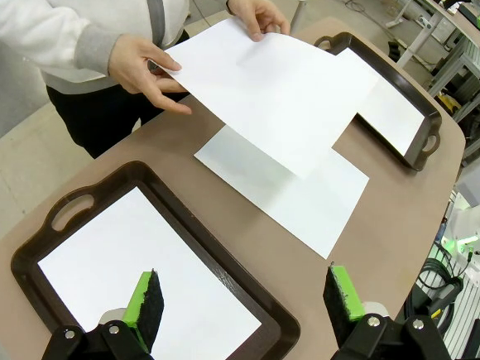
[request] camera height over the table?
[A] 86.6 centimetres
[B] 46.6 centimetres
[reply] B
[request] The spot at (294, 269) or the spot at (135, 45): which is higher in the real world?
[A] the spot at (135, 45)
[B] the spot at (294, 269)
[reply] A
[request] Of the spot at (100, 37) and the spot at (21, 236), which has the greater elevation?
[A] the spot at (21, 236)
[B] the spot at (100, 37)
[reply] B
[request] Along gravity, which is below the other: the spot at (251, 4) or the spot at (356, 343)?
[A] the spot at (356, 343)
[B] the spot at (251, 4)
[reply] B
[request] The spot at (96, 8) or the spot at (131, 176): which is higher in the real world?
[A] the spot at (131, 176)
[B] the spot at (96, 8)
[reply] B
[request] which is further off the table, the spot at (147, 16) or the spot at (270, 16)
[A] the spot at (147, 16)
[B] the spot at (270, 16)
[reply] B
